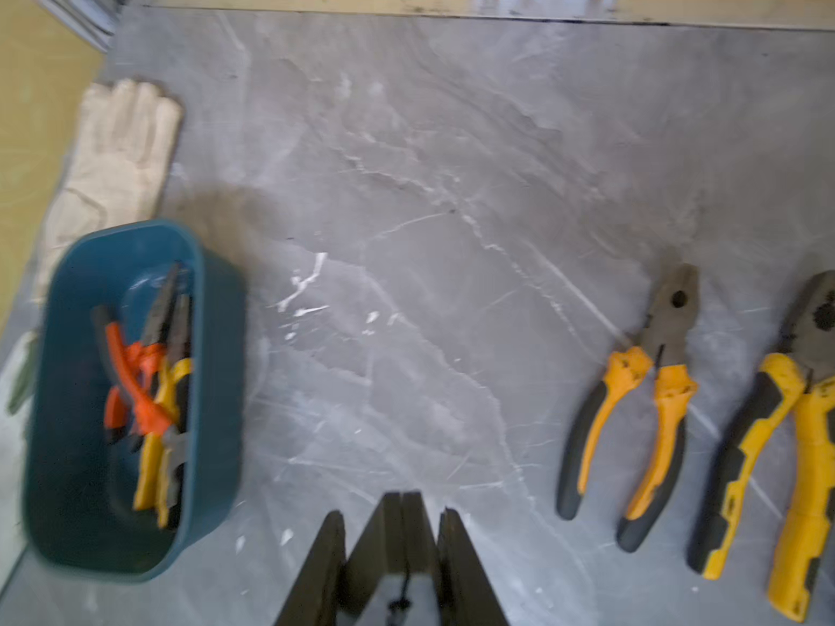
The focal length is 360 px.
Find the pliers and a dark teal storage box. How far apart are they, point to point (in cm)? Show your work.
Pliers: pixel (659, 350), depth ≈ 22.4 cm
Dark teal storage box: pixel (99, 539), depth ≈ 29.1 cm
Offset across the image ≈ 42.4 cm
Depth offset = 29.1 - 22.4 = 6.7 cm
Straight-line distance = √(offset across the image² + depth offset²) = √(42.4² + 6.7²) = 42.9 cm
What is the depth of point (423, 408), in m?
0.270
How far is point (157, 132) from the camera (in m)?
0.380
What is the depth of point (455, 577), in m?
0.065
